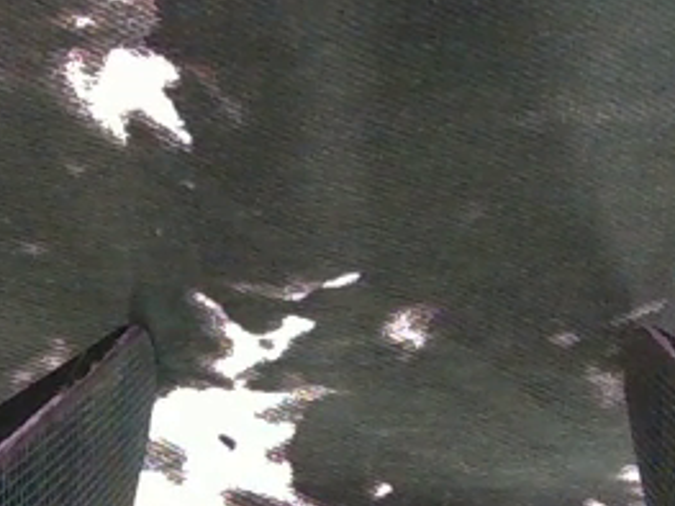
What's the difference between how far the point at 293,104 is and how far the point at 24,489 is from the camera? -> 25 mm
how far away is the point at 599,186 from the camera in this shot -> 133 mm
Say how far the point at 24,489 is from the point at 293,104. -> 55 mm
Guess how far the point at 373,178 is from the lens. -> 133 mm
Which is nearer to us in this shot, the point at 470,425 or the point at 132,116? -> the point at 132,116
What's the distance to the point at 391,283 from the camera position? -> 140 mm
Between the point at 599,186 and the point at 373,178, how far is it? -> 30 mm
